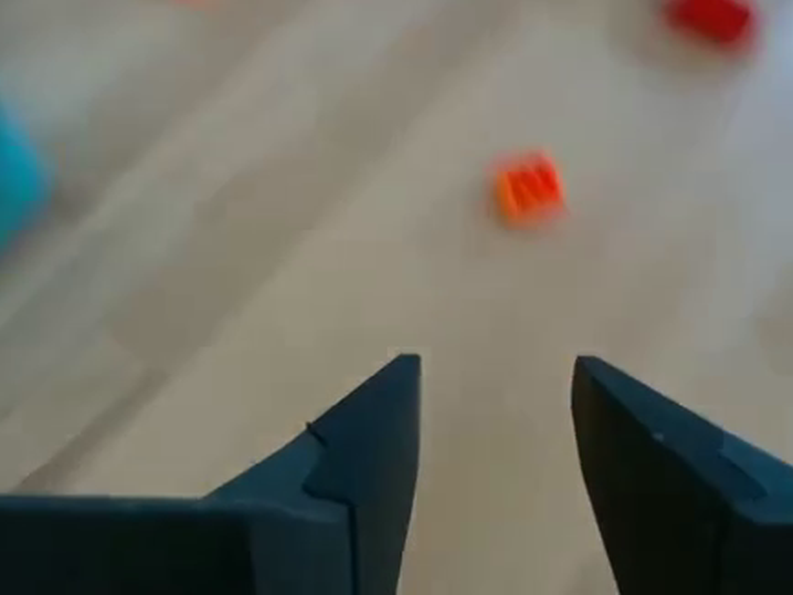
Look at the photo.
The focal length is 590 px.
(1) Of the gripper's right or left sides in the wrist camera view, which one lacks the small orange block at pixel <530, 194>?
Solution: left
(2) Suppose the robot spins its wrist half a turn around the camera's viewing axis. Would the small orange block at pixel <530, 194> then appear right or left of the small red block at pixel <709, 10>?
Solution: right
